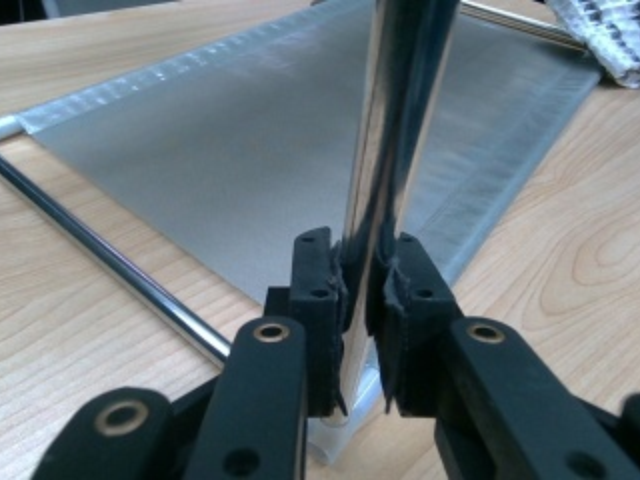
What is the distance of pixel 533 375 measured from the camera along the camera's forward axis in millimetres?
62

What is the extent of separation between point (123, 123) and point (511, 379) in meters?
0.285

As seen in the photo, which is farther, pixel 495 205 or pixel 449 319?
pixel 495 205

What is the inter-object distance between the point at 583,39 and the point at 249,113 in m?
0.309

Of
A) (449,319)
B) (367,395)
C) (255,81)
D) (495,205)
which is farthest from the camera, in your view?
(255,81)

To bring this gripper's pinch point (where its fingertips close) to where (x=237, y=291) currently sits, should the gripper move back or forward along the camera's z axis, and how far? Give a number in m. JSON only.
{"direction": "forward", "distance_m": 0.078}

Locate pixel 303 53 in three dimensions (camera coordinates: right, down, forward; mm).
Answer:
(-15, -161, 373)

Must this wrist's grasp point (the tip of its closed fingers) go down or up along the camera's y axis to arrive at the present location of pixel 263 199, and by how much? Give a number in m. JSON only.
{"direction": "up", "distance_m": 0.030}

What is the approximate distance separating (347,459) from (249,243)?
0.361 ft

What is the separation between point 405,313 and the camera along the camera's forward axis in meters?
0.078

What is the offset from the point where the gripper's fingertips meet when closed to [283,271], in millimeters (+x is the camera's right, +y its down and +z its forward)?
(-24, 7, 89)

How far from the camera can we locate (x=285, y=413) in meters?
0.055

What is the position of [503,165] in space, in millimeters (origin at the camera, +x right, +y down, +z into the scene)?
(116, -48, 278)

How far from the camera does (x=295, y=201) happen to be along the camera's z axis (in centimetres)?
23.8

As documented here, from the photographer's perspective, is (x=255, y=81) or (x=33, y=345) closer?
(x=33, y=345)

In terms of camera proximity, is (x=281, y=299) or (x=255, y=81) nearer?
(x=281, y=299)

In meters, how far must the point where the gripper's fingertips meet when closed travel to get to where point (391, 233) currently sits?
0.032

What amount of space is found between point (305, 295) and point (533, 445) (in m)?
0.043

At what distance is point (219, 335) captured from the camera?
172 mm

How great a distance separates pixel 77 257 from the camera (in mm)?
198

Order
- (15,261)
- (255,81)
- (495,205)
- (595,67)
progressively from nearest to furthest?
(15,261) → (495,205) → (255,81) → (595,67)

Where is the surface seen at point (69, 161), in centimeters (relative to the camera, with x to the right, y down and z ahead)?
(-14.6, -4.6, 24.8)

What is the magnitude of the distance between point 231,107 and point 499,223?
0.192 metres

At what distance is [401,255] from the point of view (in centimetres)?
9.2

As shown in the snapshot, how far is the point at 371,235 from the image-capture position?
0.083 metres

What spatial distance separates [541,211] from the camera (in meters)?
0.249
